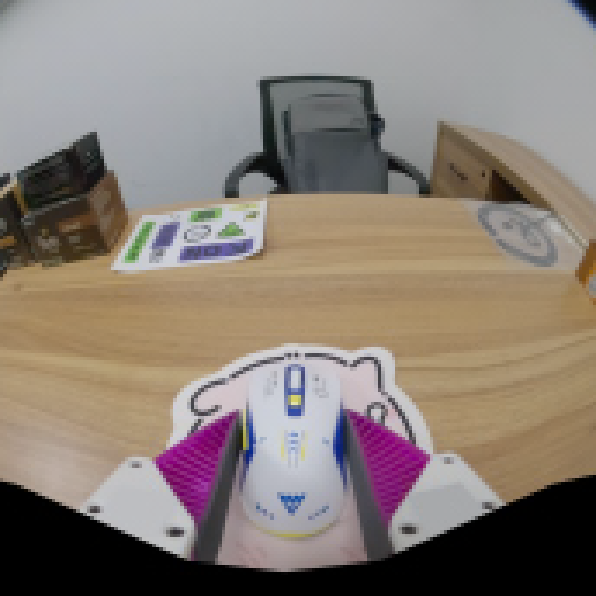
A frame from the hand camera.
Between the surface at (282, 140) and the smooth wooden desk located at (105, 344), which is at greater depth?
The surface at (282, 140) is deeper.

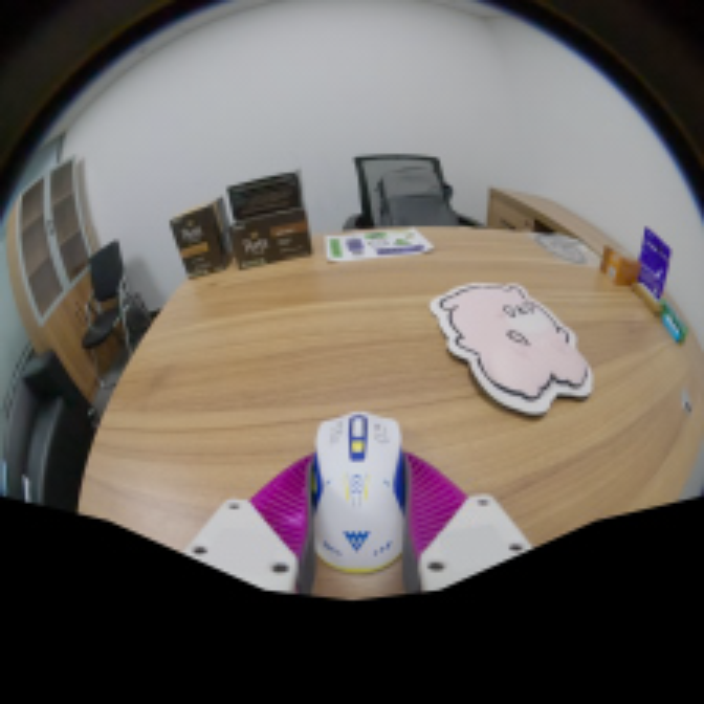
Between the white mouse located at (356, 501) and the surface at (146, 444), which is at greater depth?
The surface at (146, 444) is deeper.

